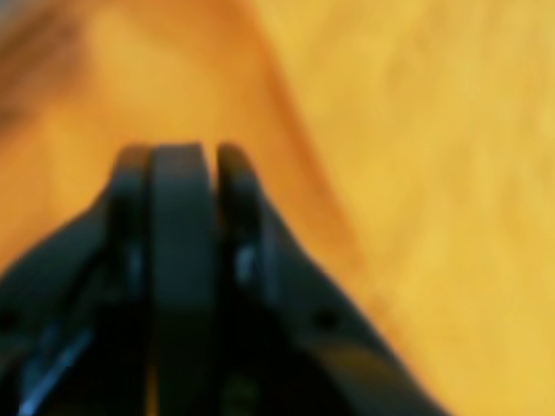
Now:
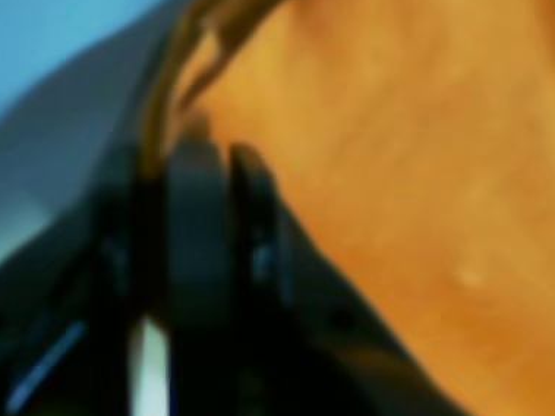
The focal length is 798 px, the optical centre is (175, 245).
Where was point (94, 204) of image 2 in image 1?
on the gripper
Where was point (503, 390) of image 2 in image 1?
out of view
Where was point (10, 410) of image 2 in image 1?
on the gripper
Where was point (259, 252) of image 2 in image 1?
on the gripper
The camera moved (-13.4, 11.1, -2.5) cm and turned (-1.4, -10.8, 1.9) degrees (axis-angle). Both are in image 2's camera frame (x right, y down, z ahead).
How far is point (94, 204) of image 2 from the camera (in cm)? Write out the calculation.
In image 1: it moves with the camera, so can't triangulate
Depth by eye ≈ 10.5 cm
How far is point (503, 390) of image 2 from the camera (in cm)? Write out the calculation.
In image 1: out of view, so can't triangulate
Depth by eye ≈ 17.0 cm
